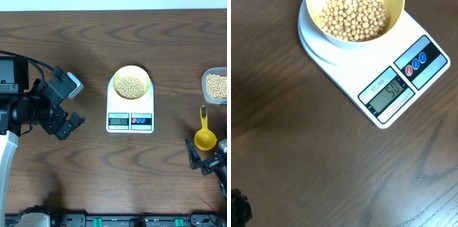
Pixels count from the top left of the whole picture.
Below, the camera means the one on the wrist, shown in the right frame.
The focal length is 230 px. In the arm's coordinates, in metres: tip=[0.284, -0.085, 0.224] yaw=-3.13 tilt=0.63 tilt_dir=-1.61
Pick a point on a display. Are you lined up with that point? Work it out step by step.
Display: pixel (393, 89)
Spot straight below the gripper: (349, 177)
Gap right in the picture ≈ 0.062 m
Gap up in the picture ≈ 0.125 m
Picture right, in the arm's axes = (cos(yaw), sin(yaw)) = (cos(-3.13), sin(-3.13)) = (-1.000, -0.012)
Picture up, in the arm's axes = (-sin(yaw), cos(yaw)) = (0.012, -1.000)
Move = gap right * picture right + gap up * picture up = 0.062 * (-1.000, -0.012) + 0.125 * (0.012, -1.000) = (-0.060, -0.126) m
New position = tip + move = (0.284, -0.085) + (-0.060, -0.126) = (0.224, -0.211) m
Length of the move = sqrt((-0.060)^2 + (-0.126)^2) = 0.140 m
Lined up (within 0.02 m)? 0.140 >= 0.02, so no
